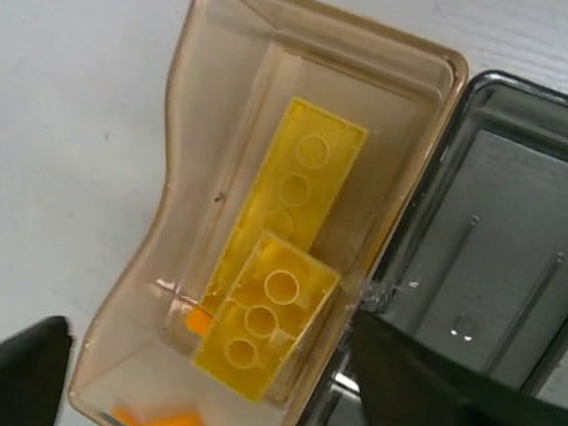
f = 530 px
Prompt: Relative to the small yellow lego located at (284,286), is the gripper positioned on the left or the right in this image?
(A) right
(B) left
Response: (B)

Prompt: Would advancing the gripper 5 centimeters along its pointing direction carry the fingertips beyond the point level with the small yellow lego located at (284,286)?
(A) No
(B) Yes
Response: (B)

